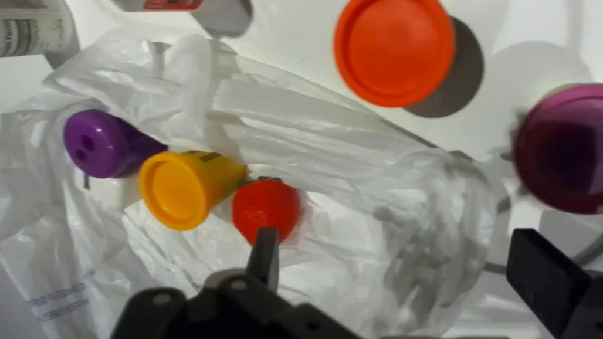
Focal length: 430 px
(1) What's the difference between how far pixel column 505, row 229 is and how far pixel column 375, row 62 is from the camera, in cm?
Solution: 5.1 centimeters
(2) Is pixel column 476, row 180 farther from the camera than pixel column 601, row 149?
Solution: Yes
(3) the camera and pixel column 285, row 114 more than 20 centimeters apart?
Solution: Yes
(4) What's the depth to pixel column 292, row 142, in cm?
Solution: 24.6 centimeters
(5) How far does pixel column 470, row 65 lie from the point of view of this shot, in cm?
Solution: 22.0 centimeters
